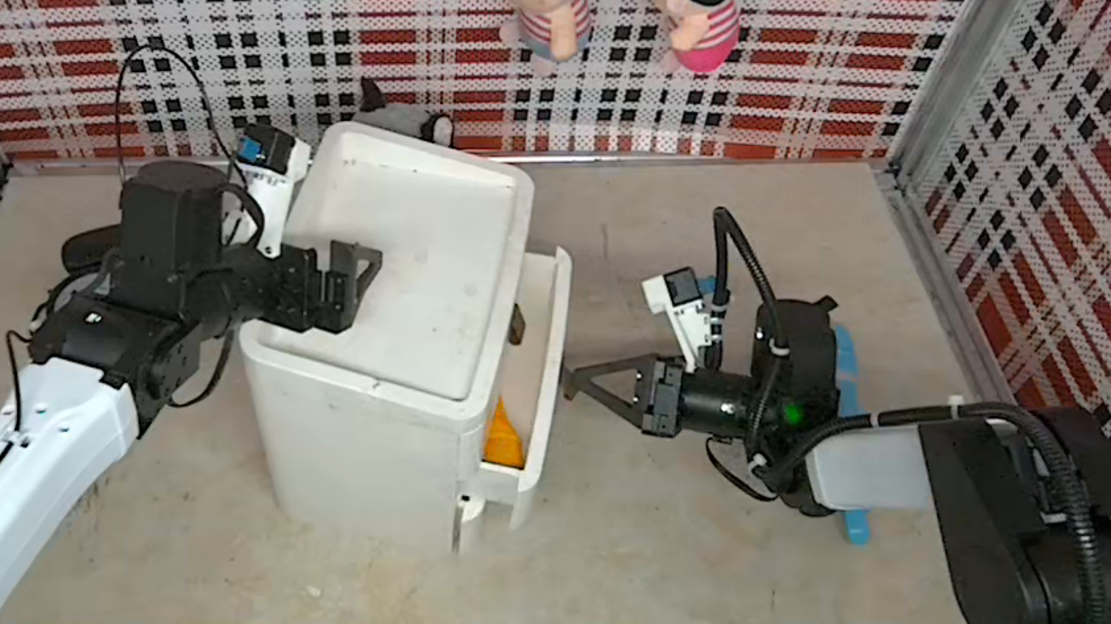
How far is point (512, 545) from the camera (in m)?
0.91
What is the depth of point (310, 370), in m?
0.73
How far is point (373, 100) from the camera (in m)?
1.01
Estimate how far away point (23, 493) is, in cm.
48.7
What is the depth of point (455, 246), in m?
0.84
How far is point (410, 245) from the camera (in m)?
0.83
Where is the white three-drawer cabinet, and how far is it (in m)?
(392, 423), 0.733 m
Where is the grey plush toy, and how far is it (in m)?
(432, 124), 0.974 m
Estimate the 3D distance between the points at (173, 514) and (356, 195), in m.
0.36
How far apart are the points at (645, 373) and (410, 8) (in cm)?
51.0
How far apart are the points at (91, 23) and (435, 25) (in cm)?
39.9
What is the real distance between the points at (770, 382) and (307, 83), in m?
0.68
